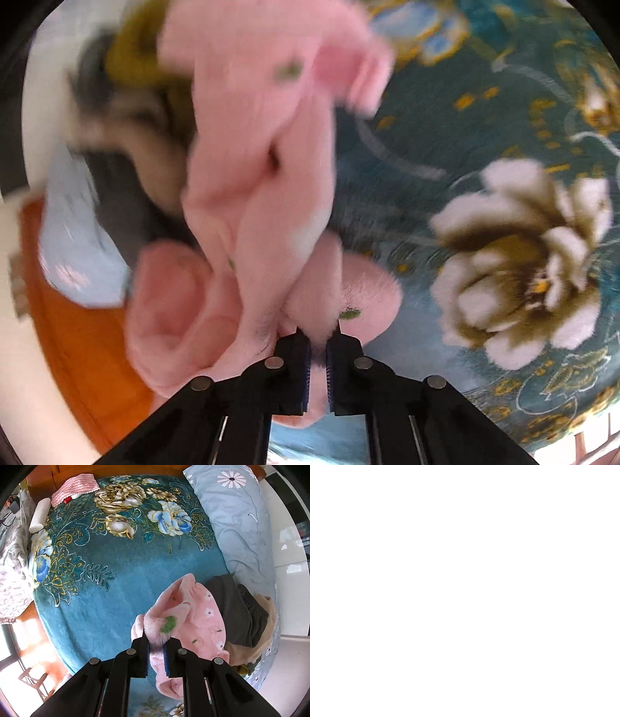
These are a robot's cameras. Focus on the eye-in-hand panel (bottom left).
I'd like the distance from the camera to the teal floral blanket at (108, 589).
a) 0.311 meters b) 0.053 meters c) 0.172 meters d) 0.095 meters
a
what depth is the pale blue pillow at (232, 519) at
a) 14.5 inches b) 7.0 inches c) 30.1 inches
a
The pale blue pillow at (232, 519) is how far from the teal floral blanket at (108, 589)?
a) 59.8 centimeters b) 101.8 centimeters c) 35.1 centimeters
a
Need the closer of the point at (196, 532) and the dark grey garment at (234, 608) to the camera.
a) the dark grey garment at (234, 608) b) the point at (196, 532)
a
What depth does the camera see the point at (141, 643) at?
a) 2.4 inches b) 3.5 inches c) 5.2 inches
b
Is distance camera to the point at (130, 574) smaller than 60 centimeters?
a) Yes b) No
a
